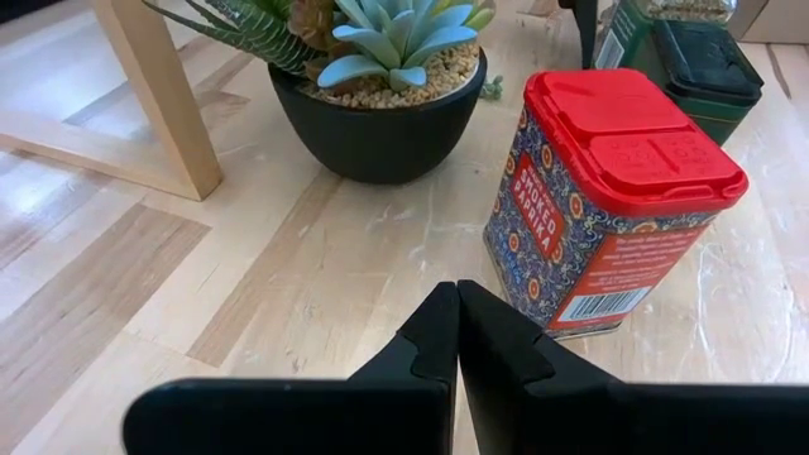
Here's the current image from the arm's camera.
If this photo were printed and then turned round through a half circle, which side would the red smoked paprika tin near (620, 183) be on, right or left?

left

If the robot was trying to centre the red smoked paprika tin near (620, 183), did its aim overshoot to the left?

yes

